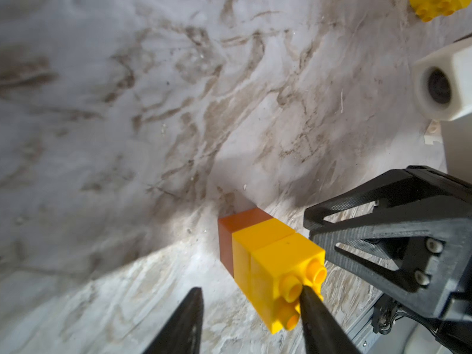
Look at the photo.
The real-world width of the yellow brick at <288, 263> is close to 34mm.
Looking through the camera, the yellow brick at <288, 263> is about 91mm away.
